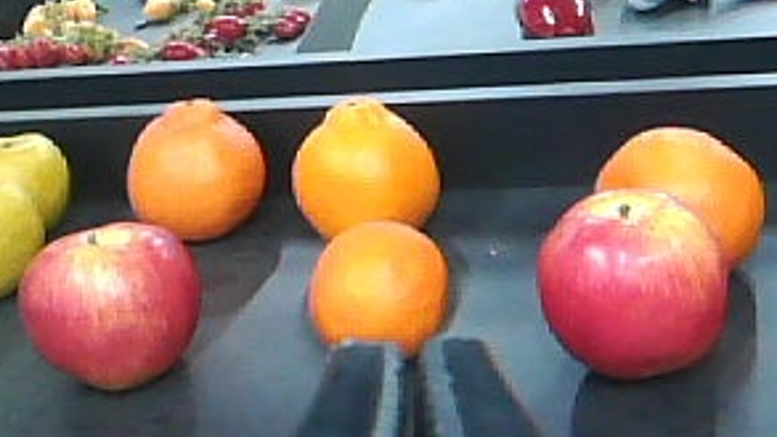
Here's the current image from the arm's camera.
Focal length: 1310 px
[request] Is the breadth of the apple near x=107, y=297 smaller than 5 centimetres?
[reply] no
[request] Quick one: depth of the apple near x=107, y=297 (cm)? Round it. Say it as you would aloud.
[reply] sixty-nine centimetres
